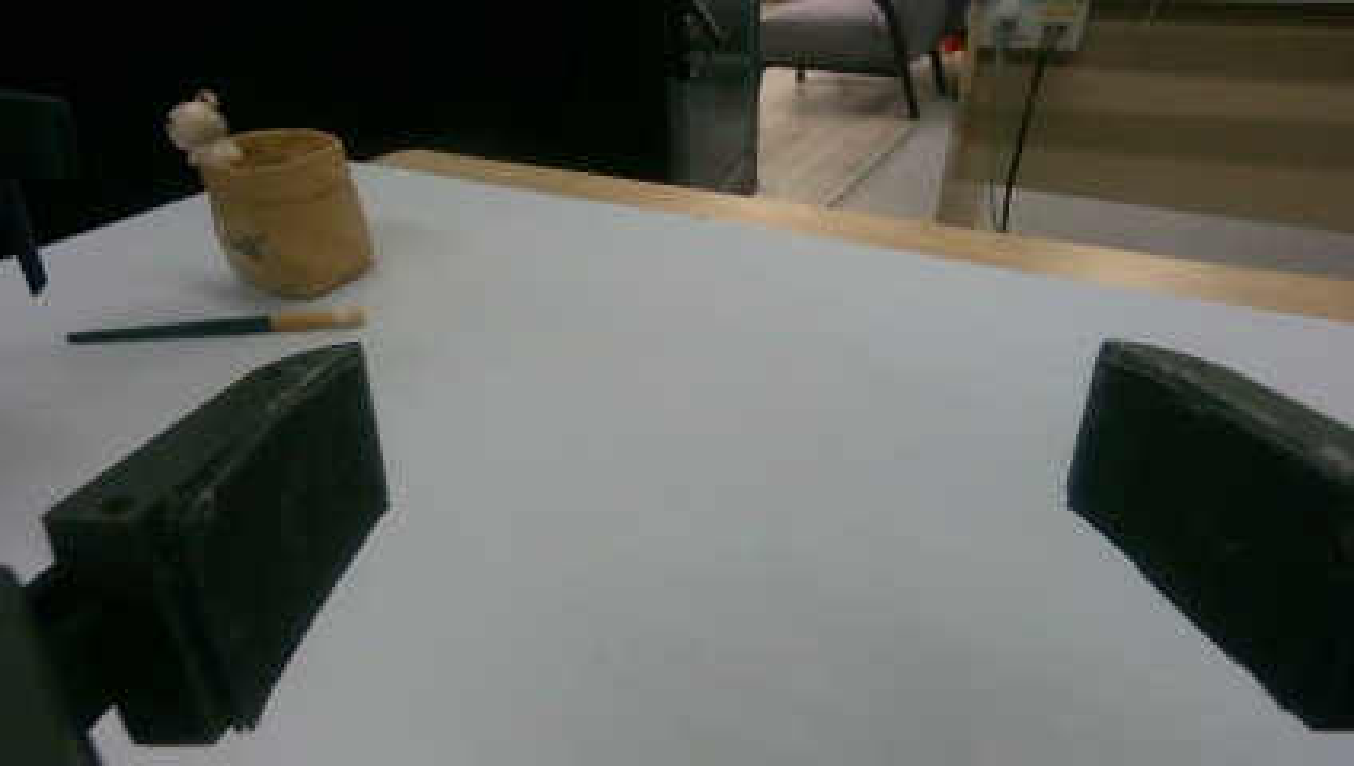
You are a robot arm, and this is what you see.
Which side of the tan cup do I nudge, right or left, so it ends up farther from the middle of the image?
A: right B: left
A: right

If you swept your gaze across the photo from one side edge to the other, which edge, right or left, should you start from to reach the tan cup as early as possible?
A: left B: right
A: left

